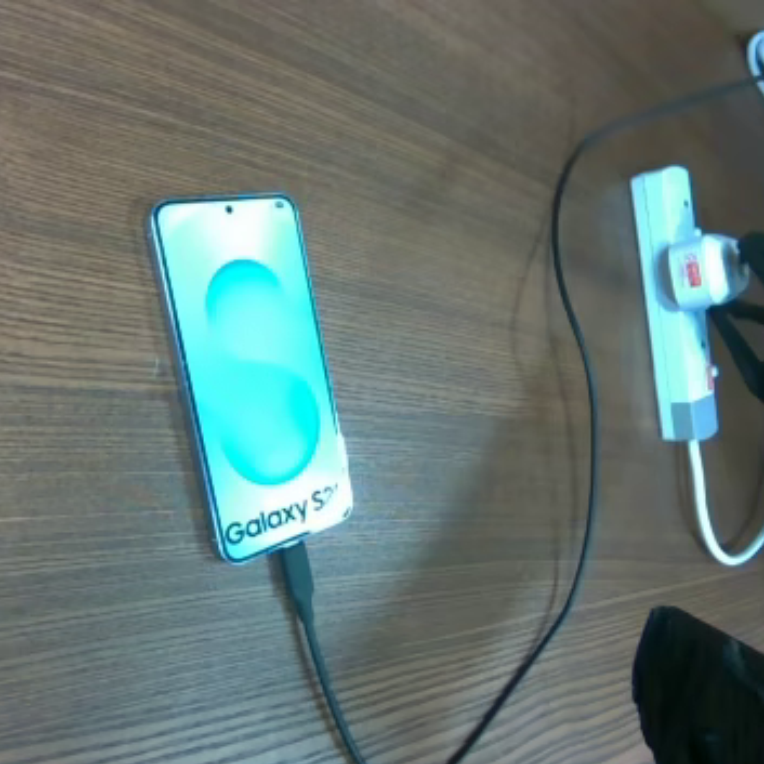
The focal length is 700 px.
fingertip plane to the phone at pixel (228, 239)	0.211m.
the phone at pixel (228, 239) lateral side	Left.
